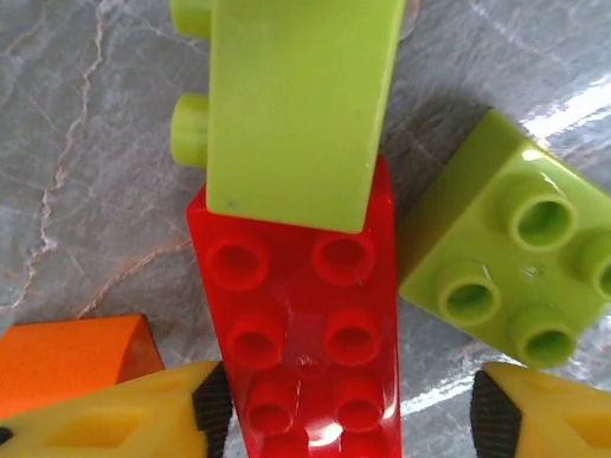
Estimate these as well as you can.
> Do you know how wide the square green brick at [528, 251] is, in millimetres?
35
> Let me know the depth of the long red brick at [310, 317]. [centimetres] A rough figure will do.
8
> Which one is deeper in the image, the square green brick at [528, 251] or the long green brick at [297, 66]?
square green brick
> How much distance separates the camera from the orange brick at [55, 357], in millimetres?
96
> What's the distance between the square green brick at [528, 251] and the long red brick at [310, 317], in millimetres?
36
